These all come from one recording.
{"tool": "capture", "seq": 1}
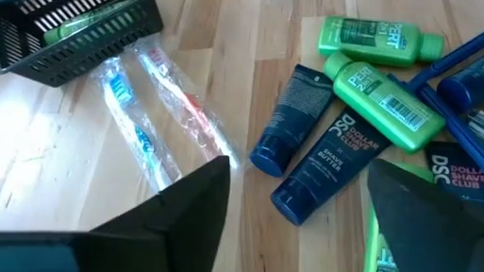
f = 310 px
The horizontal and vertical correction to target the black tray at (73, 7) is 24cm left and 6cm up.
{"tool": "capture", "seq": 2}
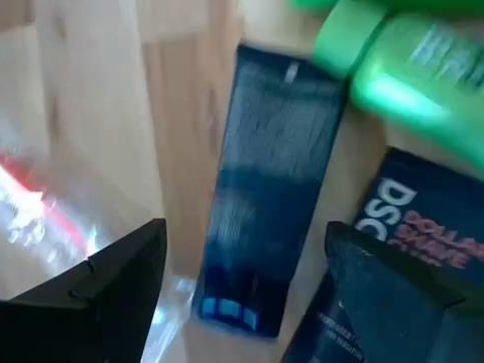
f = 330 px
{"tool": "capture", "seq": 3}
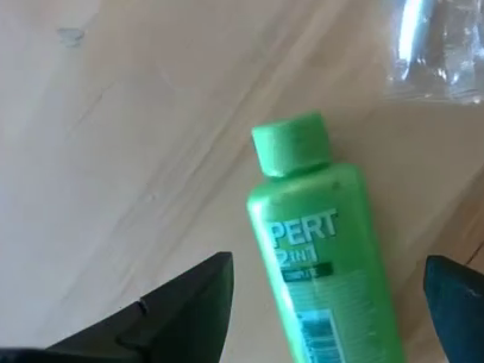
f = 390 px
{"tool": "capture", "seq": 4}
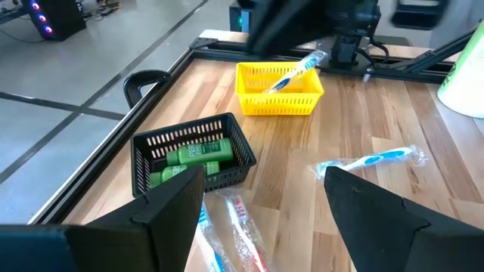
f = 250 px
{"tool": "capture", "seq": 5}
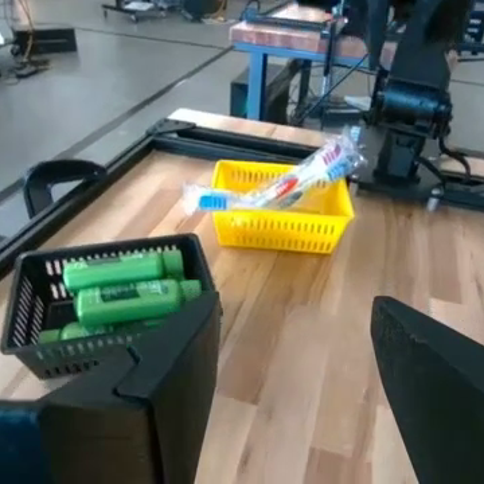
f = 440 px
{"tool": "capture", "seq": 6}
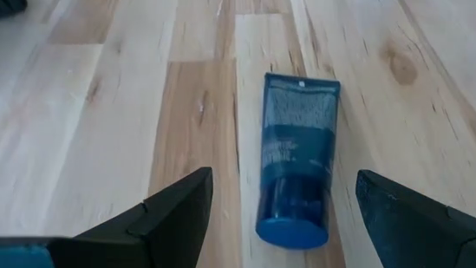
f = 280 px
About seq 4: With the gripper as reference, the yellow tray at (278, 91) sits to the right.
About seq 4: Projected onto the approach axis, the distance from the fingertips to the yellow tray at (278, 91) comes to 37cm.
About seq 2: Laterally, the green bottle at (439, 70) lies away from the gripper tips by 5cm right.
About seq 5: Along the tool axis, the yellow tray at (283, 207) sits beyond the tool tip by 37cm.
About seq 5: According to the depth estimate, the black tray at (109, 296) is 34cm from the camera.
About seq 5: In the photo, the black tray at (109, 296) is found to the left of the gripper.
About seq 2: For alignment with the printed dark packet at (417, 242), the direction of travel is right.
